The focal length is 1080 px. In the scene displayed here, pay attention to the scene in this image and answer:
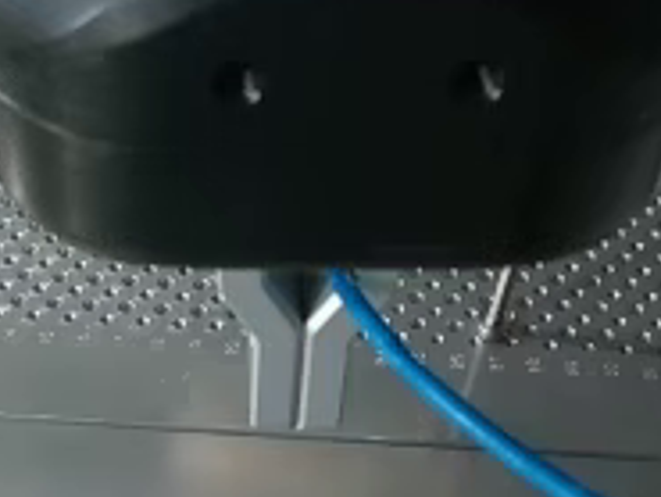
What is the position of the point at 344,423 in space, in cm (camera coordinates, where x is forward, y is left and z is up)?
(54.5, -0.8, -8.8)

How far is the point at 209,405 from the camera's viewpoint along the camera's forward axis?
0.545m

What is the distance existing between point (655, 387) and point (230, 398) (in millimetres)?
221

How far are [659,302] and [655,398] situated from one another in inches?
2.78

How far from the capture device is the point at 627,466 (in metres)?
0.545

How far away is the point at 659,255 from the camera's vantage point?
0.656 meters

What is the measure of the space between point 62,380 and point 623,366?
0.295 m

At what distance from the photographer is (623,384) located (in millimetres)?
583

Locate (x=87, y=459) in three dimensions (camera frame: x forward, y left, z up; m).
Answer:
(0.513, 0.118, -0.102)

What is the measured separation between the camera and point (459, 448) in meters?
0.541

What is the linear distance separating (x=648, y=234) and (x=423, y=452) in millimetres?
219

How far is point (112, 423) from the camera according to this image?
0.530 meters

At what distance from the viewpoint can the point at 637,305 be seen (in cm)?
62.4

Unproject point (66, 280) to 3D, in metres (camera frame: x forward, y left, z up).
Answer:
(0.598, 0.148, -0.017)

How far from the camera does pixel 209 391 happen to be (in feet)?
1.808

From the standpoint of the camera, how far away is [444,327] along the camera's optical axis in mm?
600
